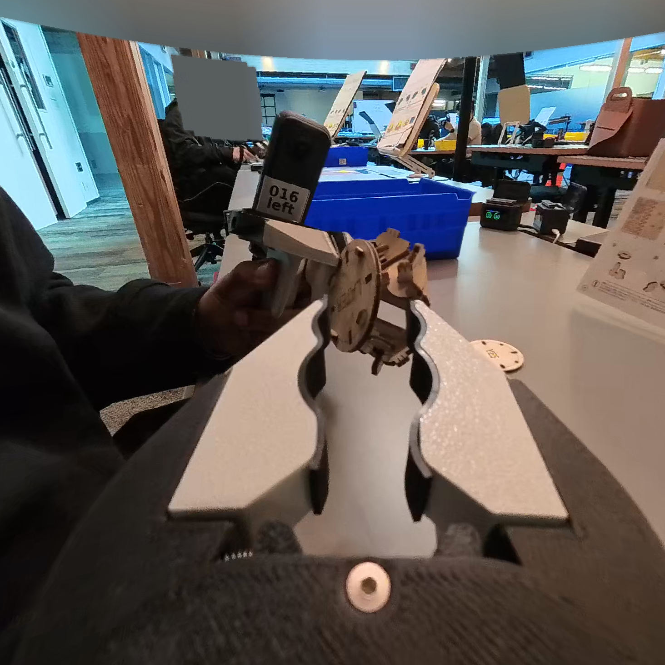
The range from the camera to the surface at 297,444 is 76 millimetres.
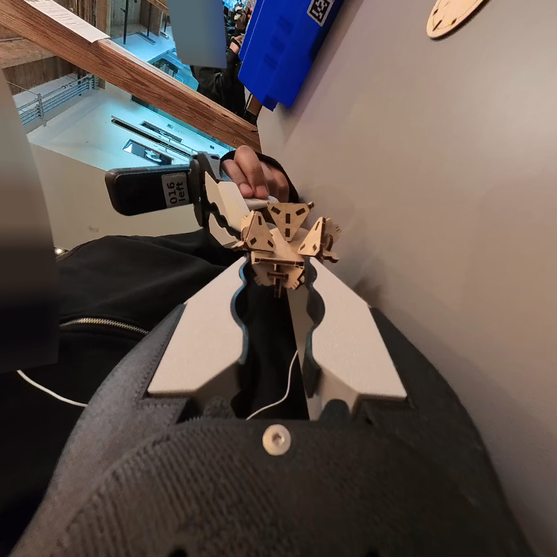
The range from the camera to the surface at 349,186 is 219 millimetres.
